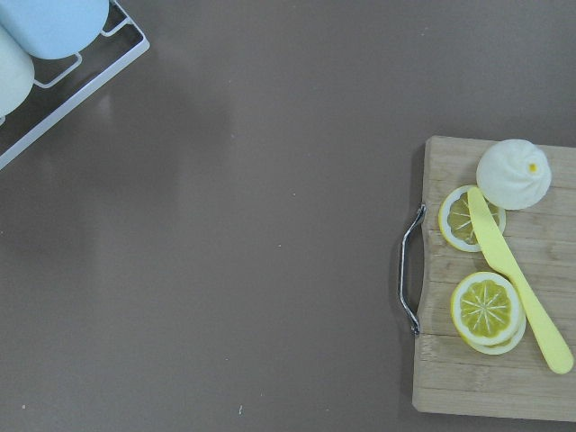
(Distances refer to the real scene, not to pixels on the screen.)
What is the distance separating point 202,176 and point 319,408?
22.8 centimetres

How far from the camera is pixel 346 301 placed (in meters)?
0.37

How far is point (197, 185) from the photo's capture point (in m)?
0.38

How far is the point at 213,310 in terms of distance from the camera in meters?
0.37

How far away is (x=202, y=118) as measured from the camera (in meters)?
0.39

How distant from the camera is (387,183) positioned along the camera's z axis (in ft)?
1.26

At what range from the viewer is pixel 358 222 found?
37.9 cm

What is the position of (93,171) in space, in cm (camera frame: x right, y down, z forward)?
(-17.7, -4.3, 37.9)

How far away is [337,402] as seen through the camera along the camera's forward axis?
14.18 inches

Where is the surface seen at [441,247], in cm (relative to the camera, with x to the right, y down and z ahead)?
(13.3, 2.6, 36.4)

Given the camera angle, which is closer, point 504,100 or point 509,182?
point 509,182

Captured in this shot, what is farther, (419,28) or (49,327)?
(419,28)

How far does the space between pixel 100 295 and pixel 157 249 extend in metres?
0.06

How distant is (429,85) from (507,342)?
239 millimetres

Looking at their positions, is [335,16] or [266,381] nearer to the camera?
[266,381]

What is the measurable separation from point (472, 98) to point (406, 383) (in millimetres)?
269

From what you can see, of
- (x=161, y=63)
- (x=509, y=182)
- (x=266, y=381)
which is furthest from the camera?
(x=161, y=63)

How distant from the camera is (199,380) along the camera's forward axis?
0.36 m

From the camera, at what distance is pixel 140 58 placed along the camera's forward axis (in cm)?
39.3

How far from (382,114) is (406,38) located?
0.08m

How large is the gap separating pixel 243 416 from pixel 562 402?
268mm

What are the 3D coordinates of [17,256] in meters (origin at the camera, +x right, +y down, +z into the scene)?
(-0.239, 0.033, 0.369)

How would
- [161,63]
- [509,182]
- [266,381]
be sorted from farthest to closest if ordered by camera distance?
1. [161,63]
2. [266,381]
3. [509,182]
